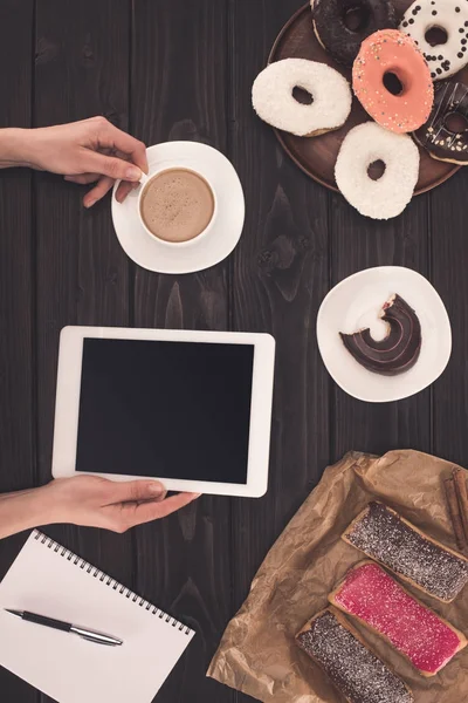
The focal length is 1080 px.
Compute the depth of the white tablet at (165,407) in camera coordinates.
1.195 m
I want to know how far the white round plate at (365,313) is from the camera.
1.183 m
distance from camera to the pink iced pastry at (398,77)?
1.161 m
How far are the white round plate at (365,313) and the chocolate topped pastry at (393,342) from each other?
0.045 m
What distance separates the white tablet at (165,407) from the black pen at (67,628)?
0.268 m
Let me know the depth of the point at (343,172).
1.159 m
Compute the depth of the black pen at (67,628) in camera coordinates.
1.193 m
